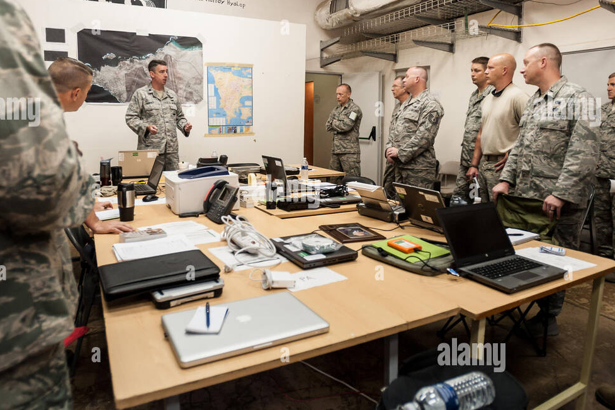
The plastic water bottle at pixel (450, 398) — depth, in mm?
922mm
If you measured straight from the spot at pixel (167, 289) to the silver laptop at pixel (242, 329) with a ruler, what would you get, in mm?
303mm
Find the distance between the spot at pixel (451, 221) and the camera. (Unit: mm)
1616mm
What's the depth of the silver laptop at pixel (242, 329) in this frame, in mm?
1192mm
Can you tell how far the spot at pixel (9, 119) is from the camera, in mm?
788mm
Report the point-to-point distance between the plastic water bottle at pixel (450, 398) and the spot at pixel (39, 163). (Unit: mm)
827mm
